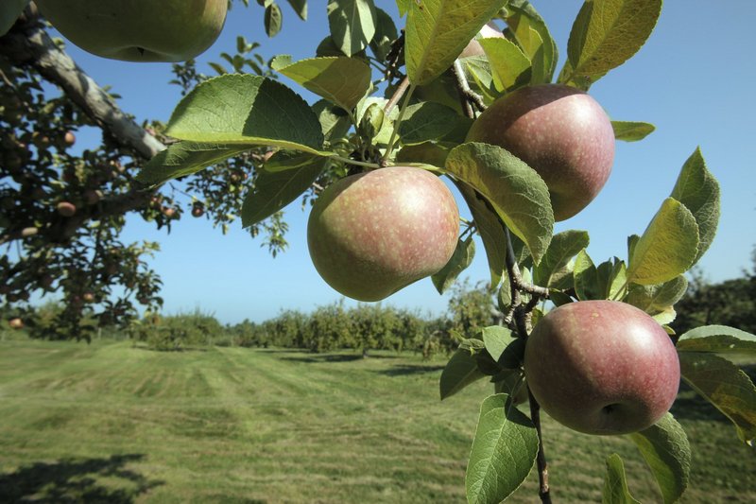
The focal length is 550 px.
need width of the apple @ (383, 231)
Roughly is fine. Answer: ~83 mm.
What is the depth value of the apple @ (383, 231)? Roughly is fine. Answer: ~291 mm.
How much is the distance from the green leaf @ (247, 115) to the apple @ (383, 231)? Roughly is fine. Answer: ~90 mm.
